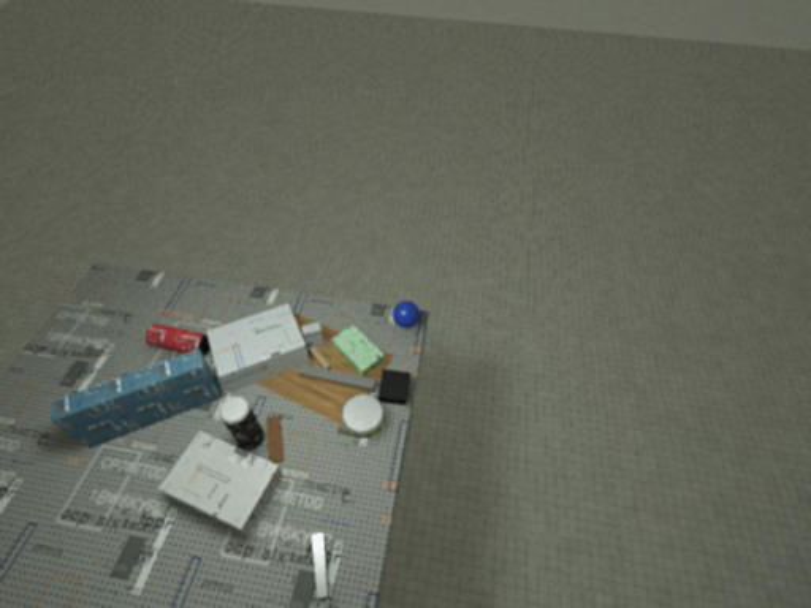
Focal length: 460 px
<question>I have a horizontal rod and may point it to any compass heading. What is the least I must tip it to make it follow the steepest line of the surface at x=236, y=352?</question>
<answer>0°</answer>
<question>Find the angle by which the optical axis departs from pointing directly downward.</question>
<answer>39°</answer>
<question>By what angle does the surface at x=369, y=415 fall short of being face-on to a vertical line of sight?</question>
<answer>1°</answer>
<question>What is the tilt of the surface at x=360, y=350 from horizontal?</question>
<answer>0°</answer>
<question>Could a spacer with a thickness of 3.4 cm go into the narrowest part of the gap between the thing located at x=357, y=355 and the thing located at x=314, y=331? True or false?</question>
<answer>false</answer>
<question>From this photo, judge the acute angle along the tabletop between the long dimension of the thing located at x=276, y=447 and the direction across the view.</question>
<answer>77°</answer>
